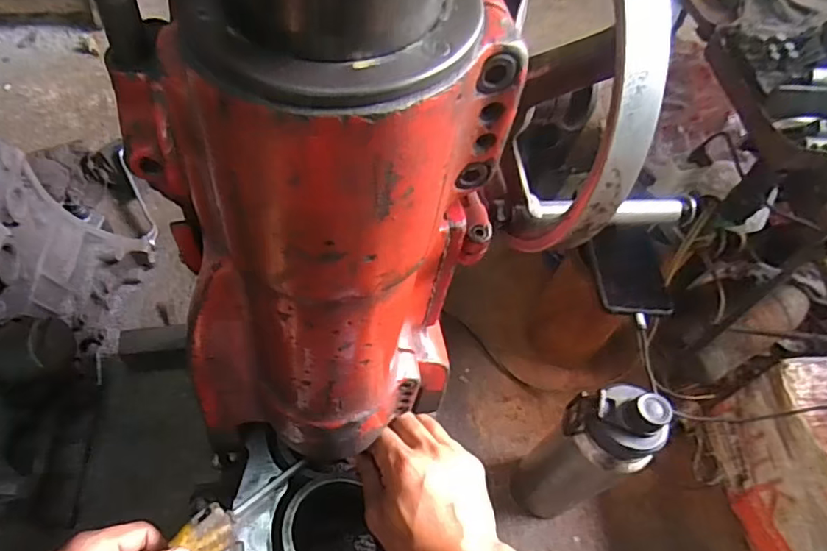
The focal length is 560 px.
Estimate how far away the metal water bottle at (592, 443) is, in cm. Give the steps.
Edge pixels: (511, 493), (670, 402)
Physical size ≈ 19.7 cm
Size in the image = √((670 - 511)² + (493 - 402)²) = 183 px
Depth = focal length × physical size / size in the image = 560 × 19.7 / 183 = 60.3 cm
